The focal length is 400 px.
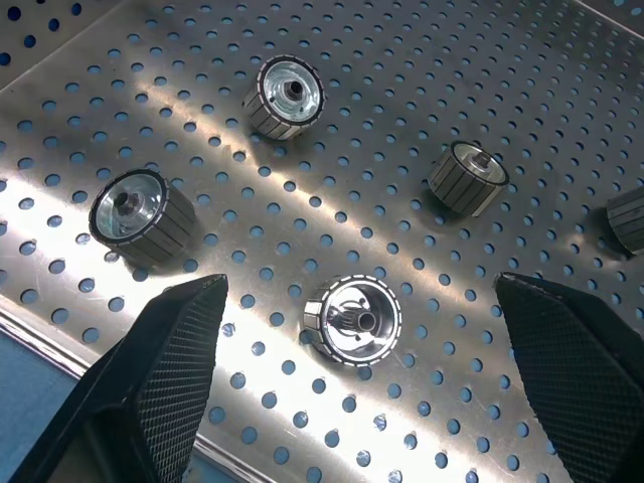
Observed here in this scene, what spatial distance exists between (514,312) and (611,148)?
275 mm

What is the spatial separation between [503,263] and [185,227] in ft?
0.577

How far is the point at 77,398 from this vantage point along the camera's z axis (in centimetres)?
5.9

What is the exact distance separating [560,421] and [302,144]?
0.613 feet

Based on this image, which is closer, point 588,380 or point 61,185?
point 588,380

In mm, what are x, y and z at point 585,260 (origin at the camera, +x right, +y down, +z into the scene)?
(167, 12, 247)

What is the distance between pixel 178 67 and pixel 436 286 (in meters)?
0.193

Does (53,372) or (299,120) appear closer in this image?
(53,372)

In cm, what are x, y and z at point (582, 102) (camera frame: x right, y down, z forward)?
(20.4, -10.7, 30.5)

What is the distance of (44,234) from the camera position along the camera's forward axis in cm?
17.8

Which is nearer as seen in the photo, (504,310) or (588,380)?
(588,380)

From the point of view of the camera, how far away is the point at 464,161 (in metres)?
0.217

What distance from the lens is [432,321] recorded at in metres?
0.207

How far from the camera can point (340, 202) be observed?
0.726 feet

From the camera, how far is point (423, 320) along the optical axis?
0.206 meters

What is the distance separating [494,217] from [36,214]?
0.801ft

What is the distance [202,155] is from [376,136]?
0.343 feet

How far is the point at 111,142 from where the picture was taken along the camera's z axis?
203mm

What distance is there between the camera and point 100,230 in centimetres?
16.1

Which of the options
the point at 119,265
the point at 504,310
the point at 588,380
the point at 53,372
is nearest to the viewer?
the point at 588,380

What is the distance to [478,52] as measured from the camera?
0.985 feet

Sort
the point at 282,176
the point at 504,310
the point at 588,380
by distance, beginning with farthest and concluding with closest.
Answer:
1. the point at 282,176
2. the point at 504,310
3. the point at 588,380

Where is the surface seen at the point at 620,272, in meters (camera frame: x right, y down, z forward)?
(0.190, 0.020, 0.249)
